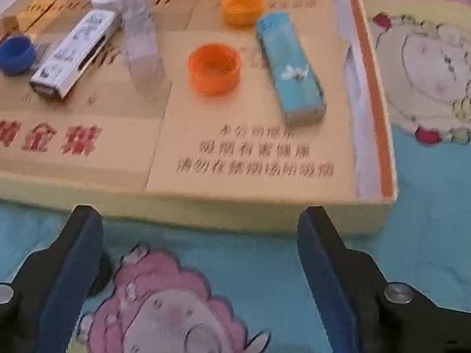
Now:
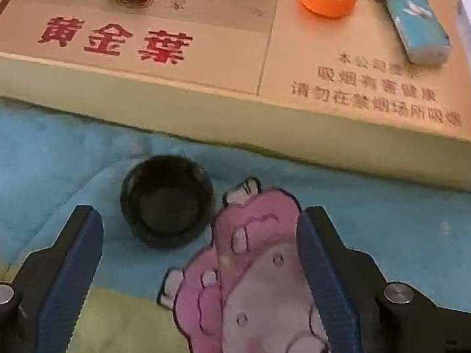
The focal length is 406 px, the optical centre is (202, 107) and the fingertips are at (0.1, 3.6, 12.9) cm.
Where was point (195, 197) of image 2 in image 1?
[96, 261]
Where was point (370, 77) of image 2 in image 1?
[247, 144]
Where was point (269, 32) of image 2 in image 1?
[162, 116]
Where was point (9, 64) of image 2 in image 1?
out of view
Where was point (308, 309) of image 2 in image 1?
[184, 339]
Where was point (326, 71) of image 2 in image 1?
[207, 145]
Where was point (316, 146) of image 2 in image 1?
[190, 215]
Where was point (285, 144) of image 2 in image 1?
[166, 215]
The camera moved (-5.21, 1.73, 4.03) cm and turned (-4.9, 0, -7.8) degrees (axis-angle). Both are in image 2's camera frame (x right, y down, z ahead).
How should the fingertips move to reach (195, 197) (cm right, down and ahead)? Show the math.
Match in image 1: (96, 261)
Lens distortion: too large to triangulate
Depth ≈ 12.8 cm
Right of the camera = (x − centre x) × depth / focal length = (195 − 202) × 12.8 / 406 = -0.2 cm
Down from the camera = (y − centre y) × depth / focal length = (197 − 107) × 12.8 / 406 = 2.8 cm
From the fingertips = (right, down, depth) − fingertips = (-0.2, 2.8, 12.8) − (0.1, 3.6, 12.9) = (-0.3, -0.8, -0.1) cm
Between the fingers? yes
